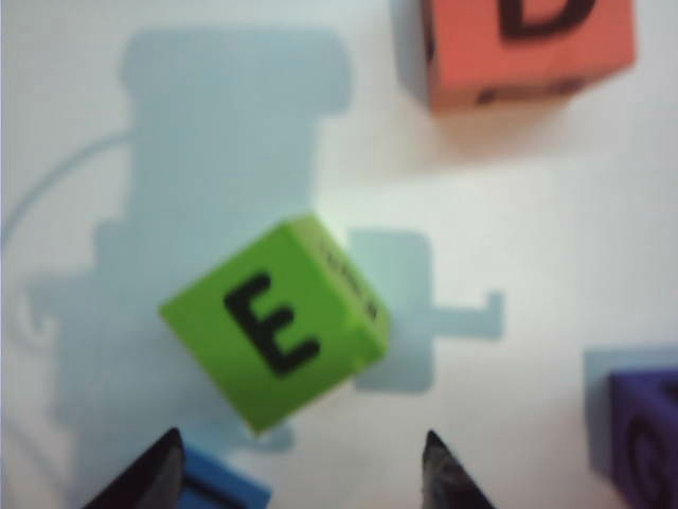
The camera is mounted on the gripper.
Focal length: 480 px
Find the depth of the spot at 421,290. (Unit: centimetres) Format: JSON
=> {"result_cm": 18.4}
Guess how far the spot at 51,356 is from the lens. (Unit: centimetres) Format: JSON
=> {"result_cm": 20.7}
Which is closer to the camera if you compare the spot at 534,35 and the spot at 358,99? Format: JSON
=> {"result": "spot at 534,35"}
